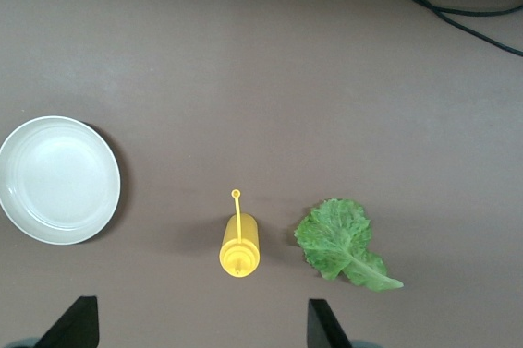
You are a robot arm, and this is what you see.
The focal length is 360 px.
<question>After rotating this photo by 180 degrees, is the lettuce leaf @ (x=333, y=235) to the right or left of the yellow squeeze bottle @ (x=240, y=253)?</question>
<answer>left</answer>
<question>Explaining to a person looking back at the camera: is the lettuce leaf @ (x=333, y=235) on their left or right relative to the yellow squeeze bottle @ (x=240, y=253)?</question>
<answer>left</answer>
